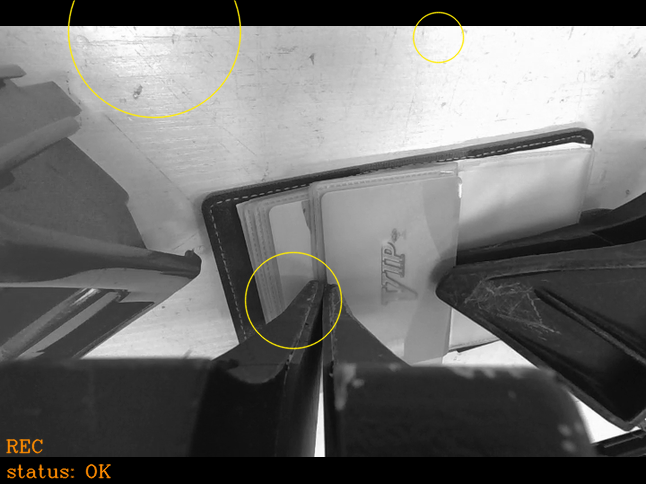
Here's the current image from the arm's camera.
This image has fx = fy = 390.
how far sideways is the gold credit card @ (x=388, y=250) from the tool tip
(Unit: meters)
Right 0.026 meters.
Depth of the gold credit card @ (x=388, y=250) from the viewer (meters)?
Approx. 0.154 meters.
